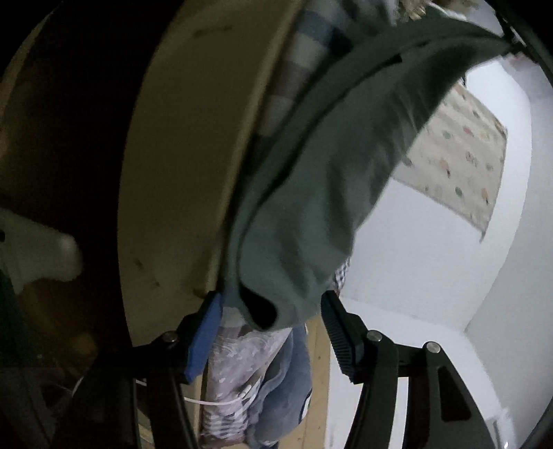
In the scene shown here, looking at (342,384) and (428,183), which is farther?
(428,183)

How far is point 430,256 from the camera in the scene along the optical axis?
1480 millimetres

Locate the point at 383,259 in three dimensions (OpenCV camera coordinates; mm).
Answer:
(909, 168, 1586)

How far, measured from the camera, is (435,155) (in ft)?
3.977

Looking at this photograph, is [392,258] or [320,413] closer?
[320,413]

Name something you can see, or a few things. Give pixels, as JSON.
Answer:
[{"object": "white cable", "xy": [214, 402]}]

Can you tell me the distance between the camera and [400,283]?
1.615m

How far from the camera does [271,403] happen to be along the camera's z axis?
1.389ft

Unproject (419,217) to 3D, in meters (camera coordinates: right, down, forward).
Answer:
(1.174, -0.176, 1.410)

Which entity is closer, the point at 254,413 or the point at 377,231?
the point at 254,413

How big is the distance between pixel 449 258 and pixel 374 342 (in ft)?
6.834

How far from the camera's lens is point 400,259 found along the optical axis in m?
1.553

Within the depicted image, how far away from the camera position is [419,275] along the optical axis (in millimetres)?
1553

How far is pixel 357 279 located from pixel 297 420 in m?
1.419

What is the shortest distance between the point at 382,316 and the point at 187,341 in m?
1.948

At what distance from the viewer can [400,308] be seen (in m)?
1.690

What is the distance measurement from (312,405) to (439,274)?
162.0 cm

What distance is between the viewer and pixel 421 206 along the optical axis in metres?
1.376
